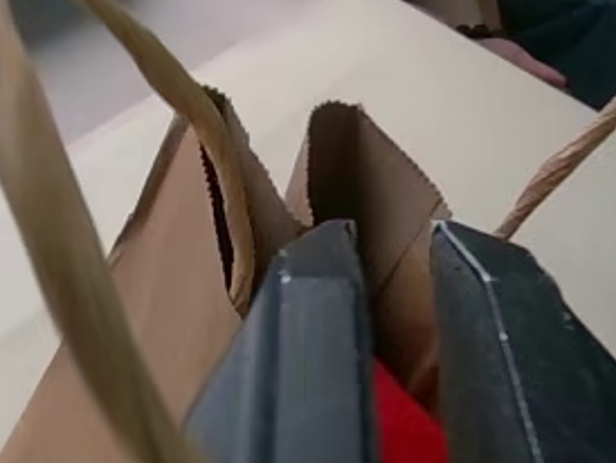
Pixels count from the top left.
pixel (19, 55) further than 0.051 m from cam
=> Yes
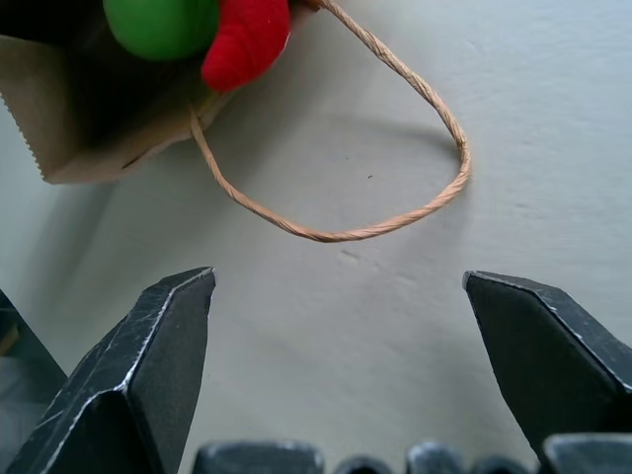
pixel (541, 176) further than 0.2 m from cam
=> No
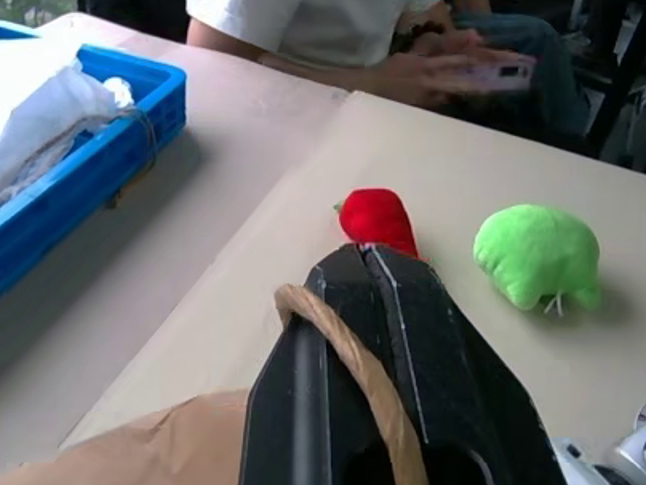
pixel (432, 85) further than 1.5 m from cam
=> No
